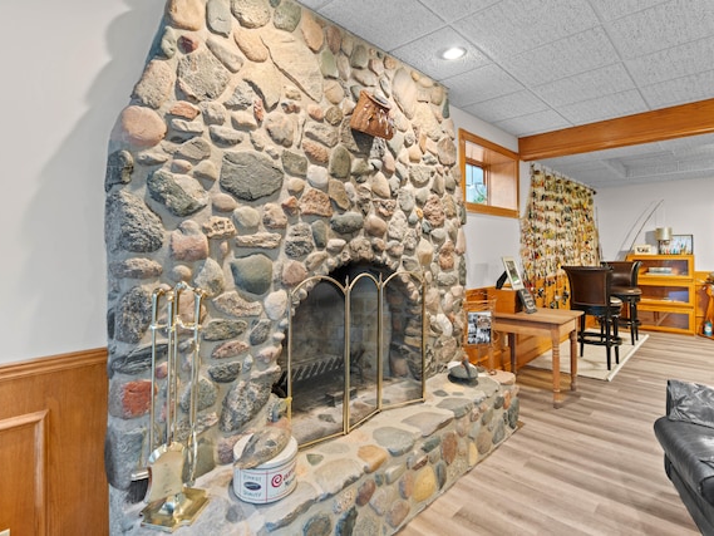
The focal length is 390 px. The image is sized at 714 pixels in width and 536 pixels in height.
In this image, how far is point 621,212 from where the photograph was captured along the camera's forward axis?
22.5ft

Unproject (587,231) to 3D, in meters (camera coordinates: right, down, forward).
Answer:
(3.75, -0.59, 6.47)

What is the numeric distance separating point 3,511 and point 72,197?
102 centimetres

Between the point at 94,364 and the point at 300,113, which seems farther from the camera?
the point at 300,113

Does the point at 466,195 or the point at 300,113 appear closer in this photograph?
the point at 300,113

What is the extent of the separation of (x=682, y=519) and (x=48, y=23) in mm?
3298

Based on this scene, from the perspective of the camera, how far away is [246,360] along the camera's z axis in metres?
1.63

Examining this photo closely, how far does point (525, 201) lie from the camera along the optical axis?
4387mm

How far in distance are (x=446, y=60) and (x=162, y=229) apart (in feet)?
6.61

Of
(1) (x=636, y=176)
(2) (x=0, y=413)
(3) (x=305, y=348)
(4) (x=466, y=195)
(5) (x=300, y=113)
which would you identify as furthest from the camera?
(1) (x=636, y=176)

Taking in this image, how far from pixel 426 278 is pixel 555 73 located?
1644 mm

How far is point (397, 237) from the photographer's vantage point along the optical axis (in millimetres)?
2370

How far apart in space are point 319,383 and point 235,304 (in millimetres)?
908

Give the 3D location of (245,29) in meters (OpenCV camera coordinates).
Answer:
(-0.47, -1.01, 1.62)

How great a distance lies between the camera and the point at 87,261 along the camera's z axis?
1.35 meters

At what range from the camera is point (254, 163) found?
5.35 feet

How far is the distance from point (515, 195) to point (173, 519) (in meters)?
4.03

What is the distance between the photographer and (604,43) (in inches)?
90.8

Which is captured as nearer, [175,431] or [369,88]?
[175,431]

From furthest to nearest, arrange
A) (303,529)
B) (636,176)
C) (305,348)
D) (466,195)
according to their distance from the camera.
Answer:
1. (636,176)
2. (466,195)
3. (305,348)
4. (303,529)

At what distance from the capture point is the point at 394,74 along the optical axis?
2.41 metres

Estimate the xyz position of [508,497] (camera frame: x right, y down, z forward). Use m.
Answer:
(0.78, 1.18, 2.02)

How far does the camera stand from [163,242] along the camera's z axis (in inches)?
54.8
